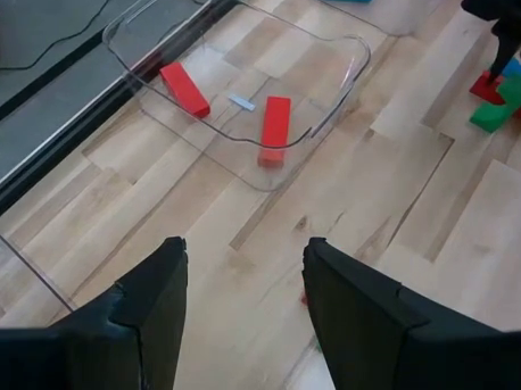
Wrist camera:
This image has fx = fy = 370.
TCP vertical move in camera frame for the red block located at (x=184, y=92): up
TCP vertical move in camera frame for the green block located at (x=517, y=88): up
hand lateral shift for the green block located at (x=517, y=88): 31cm to the right
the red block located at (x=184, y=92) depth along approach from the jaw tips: 38cm
